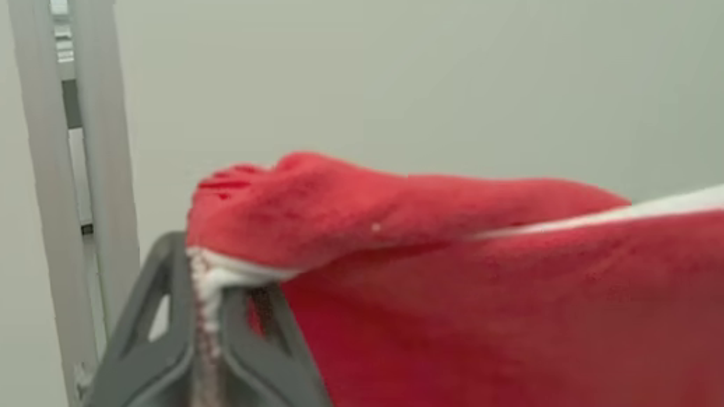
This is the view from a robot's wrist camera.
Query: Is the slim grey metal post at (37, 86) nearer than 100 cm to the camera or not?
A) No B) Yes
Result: B
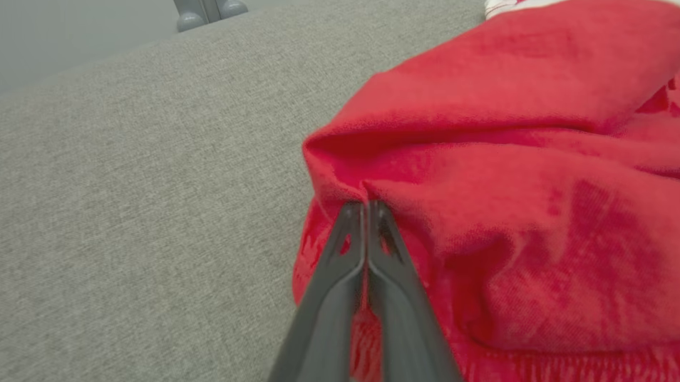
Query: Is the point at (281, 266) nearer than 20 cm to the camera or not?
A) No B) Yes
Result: B
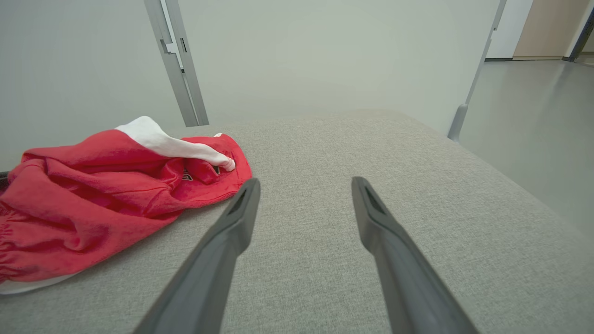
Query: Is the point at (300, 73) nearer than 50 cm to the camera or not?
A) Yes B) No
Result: B
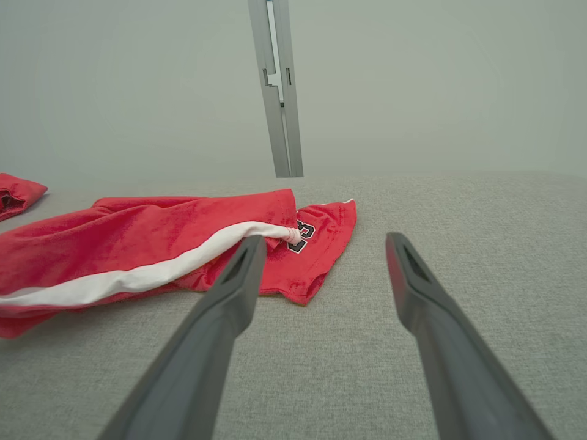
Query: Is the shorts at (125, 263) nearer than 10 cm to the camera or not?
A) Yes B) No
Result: B
